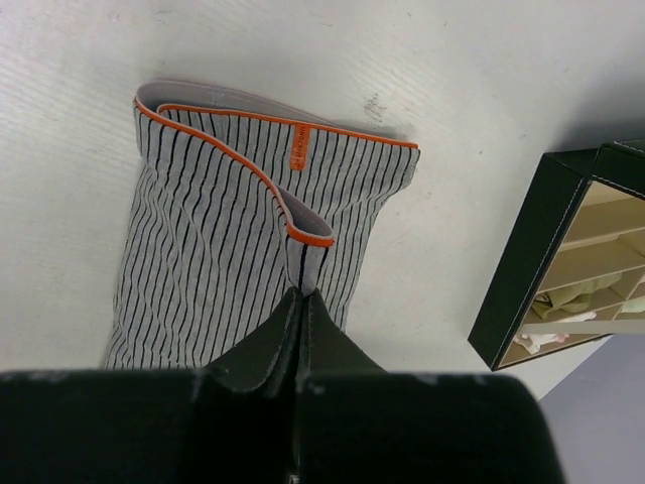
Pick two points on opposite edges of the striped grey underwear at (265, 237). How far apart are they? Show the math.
True size: about 17.8 cm
Opposite edges: (129, 223), (364, 248)
Size in pixels = sqrt((364 - 129)^2 + (248 - 223)^2) = 236 px
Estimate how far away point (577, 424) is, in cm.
69.9
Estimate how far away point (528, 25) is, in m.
0.261
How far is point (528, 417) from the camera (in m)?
0.031
